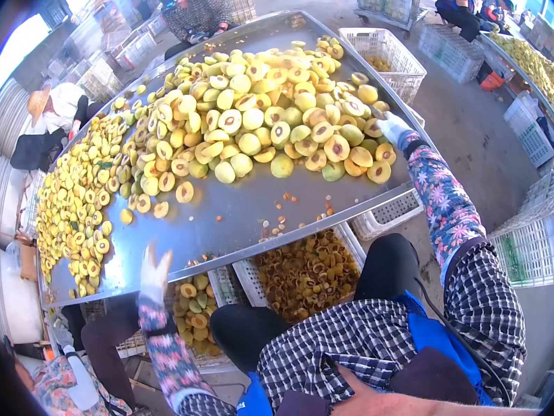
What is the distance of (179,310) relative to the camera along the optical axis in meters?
0.724

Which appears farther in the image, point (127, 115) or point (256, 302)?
point (127, 115)

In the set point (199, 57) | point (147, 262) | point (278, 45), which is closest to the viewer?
point (147, 262)

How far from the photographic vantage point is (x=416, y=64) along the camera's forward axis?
0.702m

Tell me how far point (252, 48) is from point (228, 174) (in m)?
0.646

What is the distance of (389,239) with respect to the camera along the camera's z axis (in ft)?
1.516

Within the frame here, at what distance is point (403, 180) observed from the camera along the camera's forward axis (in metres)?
0.546

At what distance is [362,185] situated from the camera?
19.96 inches

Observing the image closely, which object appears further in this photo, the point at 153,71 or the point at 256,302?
the point at 153,71

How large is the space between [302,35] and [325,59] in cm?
32.5

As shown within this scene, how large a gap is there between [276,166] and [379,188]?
0.880 ft

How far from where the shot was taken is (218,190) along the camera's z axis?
0.565 meters

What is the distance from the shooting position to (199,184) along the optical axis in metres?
0.587

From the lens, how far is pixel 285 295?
26.05 inches

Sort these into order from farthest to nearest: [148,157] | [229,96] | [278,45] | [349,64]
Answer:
[278,45] > [349,64] > [148,157] > [229,96]

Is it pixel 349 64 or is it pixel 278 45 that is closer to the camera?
pixel 349 64

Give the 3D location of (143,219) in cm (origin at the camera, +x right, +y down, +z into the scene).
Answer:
(-44.1, 4.3, 60.3)

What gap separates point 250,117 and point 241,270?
43.8 cm

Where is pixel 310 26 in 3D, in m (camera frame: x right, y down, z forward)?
(0.138, -0.836, 0.711)

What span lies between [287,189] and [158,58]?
65.56 inches

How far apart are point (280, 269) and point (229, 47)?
3.245ft

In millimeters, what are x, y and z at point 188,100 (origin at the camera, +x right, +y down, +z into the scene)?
(-253, -296, 504)

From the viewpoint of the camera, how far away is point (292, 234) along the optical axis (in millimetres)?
452
